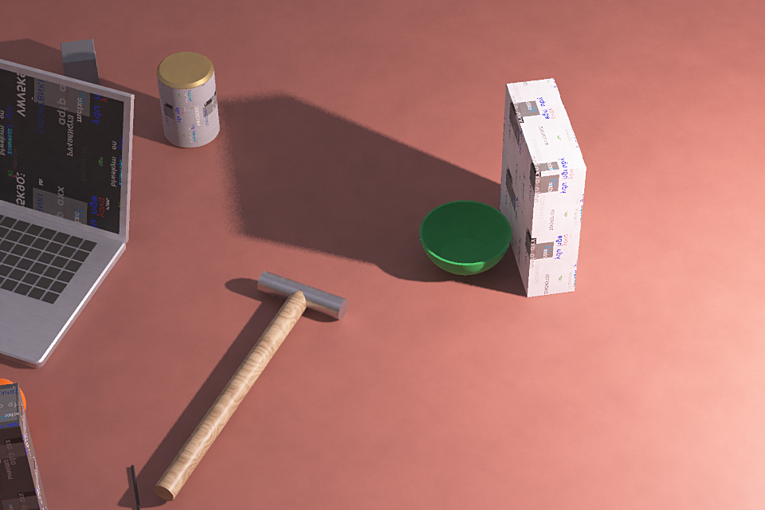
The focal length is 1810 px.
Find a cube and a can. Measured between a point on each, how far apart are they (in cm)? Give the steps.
Cube: pixel (80, 60), depth ≈ 245.2 cm
Can: pixel (188, 100), depth ≈ 232.8 cm
Offset in the image plane ≈ 17.2 cm
Depth offset = 245.2 − 232.8 = 12.4 cm
Straight-line distance = √(offset in the image plane² + depth offset²) = √(17.2² + 12.4²) = 21.2 cm
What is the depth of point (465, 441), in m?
2.04
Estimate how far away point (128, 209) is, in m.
2.23
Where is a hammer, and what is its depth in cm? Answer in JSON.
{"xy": [249, 372], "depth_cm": 208.5}
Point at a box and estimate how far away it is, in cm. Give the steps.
Position in the image: (542, 186)
Edge pixels: (537, 294), (548, 79)
Apparent span = √((548 − 537)² + (294 − 79)²) = 215 px
True span ≈ 26.0 cm
Depth = focal length × true span / apparent span = 1810 × 26.0 / 215 = 218.9 cm
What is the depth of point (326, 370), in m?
2.12
